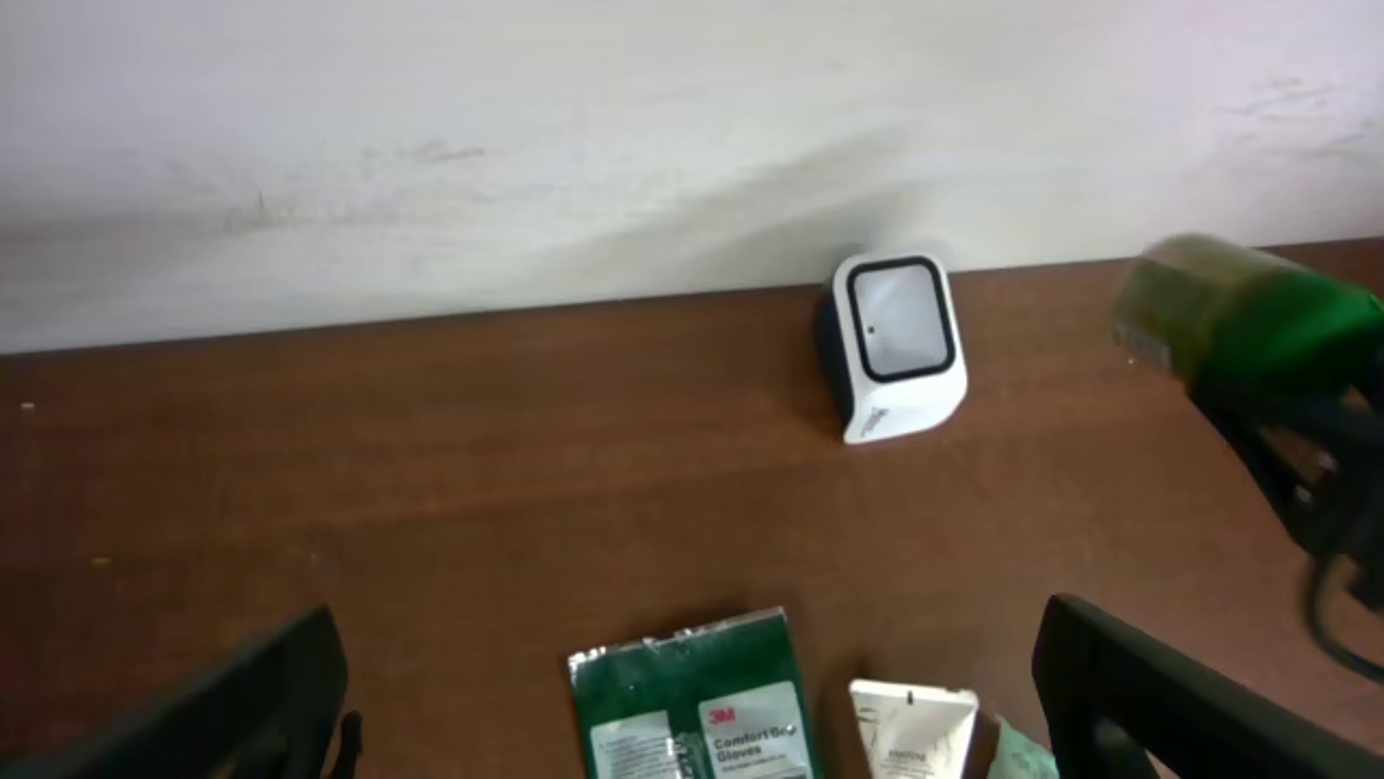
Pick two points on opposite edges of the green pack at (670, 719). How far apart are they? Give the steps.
Real size ≈ 13.9 cm
Opposite edges: (582, 739), (800, 692)
Size in the image = √((800 - 582)² + (739 - 692)²) = 223 px
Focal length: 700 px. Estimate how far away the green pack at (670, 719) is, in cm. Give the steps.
Depth = focal length · real size / size in the image = 700 · 13.9 / 223 = 43.6 cm
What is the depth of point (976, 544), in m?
0.523
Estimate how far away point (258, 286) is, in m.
0.472
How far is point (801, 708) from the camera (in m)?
0.432
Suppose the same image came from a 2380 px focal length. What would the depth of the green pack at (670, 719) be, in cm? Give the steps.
Depth = focal length · real size / size in the image = 2380 · 13.9 / 223 = 148.3 cm
